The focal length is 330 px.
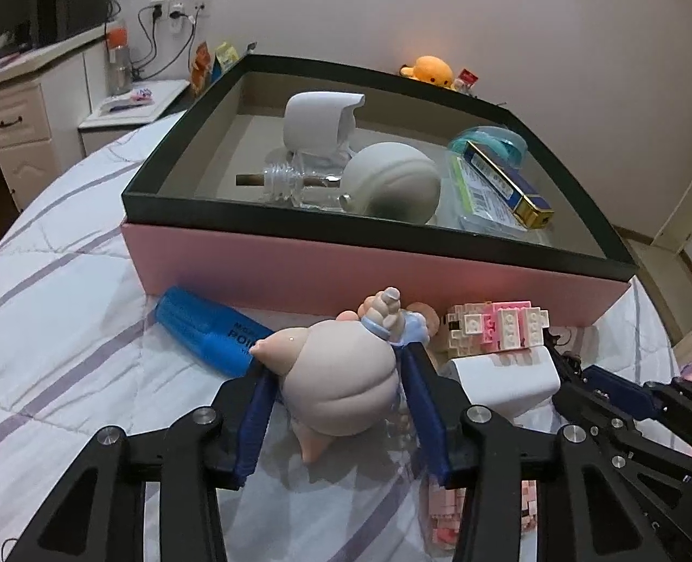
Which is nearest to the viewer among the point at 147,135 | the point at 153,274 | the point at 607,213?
the point at 153,274

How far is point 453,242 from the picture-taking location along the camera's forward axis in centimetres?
12.6

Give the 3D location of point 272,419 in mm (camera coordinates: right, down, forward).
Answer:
(-28, 53, 119)

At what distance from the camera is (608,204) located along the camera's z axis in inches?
66.85

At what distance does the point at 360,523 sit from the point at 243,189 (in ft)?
0.627

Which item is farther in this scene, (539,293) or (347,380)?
(539,293)

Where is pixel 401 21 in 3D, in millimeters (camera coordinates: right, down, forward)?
(211, -933, 933)

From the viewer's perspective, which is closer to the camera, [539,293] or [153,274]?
[153,274]

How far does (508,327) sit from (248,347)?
10.0 centimetres

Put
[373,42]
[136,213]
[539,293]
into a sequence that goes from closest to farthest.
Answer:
[136,213] → [539,293] → [373,42]

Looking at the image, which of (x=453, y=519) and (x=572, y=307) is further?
(x=572, y=307)

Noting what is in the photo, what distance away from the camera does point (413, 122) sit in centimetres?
30.2

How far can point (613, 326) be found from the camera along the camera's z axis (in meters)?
0.191

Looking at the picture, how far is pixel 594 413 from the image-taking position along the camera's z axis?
0.404 ft

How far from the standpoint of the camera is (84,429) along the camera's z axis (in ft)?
0.301

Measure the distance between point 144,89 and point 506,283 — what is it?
1.237 m

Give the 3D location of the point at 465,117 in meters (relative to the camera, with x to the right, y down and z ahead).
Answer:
(0.124, -0.166, 0.299)

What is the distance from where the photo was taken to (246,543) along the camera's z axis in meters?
0.085

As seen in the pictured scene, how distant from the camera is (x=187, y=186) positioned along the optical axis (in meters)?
0.168

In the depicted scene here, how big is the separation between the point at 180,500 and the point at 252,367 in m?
0.052

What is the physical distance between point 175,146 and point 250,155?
0.087 meters

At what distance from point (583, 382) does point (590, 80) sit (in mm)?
1718

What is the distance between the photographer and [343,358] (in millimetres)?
97
